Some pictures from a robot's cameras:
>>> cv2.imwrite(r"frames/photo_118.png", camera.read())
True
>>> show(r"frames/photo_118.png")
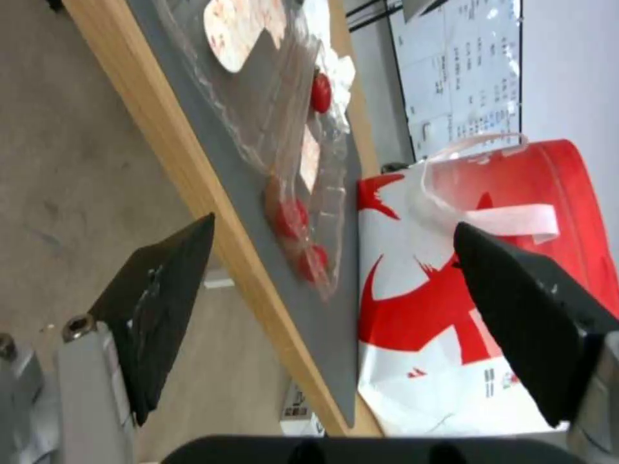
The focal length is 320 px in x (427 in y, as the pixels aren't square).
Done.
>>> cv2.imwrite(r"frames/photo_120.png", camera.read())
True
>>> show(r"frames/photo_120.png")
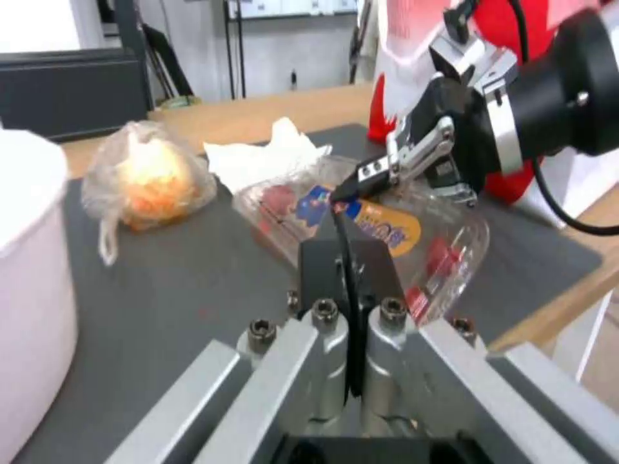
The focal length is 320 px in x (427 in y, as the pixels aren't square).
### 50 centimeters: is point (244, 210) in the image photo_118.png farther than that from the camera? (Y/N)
N

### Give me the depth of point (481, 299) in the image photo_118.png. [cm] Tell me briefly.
Roughly 10.8 centimeters from the viewpoint.

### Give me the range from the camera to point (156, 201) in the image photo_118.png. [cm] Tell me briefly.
107.9 centimeters, roughly.

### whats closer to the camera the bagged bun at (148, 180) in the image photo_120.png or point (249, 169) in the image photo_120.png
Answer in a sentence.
The bagged bun at (148, 180) in the image photo_120.png is closer to the camera.

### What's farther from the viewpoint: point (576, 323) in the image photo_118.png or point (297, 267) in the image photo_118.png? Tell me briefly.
Point (297, 267) in the image photo_118.png lies farther out.

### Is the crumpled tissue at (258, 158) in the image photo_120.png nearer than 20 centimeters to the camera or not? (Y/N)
N

